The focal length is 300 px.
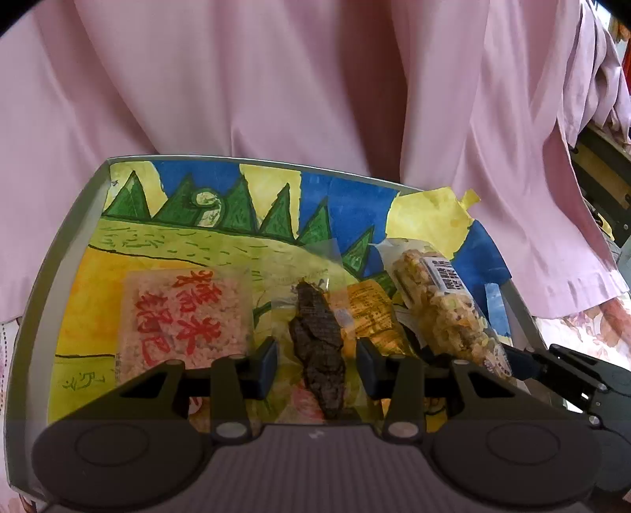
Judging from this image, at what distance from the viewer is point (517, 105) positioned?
10.04 inches

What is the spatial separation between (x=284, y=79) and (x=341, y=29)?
0.085m

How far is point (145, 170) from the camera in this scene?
0.662 ft

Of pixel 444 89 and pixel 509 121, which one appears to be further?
pixel 509 121

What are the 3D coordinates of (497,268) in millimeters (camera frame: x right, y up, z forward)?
(165, 5, 230)

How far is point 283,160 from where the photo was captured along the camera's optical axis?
0.847ft

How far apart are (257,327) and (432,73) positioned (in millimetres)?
240

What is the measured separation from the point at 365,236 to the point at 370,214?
2.7 cm

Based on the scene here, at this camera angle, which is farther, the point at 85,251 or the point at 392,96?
the point at 392,96

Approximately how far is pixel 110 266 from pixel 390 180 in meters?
0.269

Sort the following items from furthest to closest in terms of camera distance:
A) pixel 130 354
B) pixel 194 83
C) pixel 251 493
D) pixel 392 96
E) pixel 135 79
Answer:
pixel 392 96, pixel 194 83, pixel 135 79, pixel 130 354, pixel 251 493

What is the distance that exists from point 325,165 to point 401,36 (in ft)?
0.488

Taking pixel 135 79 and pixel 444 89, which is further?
pixel 444 89

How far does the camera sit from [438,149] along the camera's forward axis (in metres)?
0.251

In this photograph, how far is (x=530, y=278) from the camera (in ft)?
0.856

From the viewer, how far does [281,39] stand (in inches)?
7.37

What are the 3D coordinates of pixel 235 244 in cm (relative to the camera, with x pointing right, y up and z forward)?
(-6.0, 2.2, 21.0)

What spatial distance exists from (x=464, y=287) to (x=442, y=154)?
14.9 centimetres

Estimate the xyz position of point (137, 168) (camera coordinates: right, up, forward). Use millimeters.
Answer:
(-150, 88, 199)

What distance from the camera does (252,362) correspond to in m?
0.103

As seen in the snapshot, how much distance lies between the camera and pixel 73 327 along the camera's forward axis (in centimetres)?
13.2

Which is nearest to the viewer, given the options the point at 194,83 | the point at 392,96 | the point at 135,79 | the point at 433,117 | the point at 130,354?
the point at 130,354

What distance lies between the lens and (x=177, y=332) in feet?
0.443
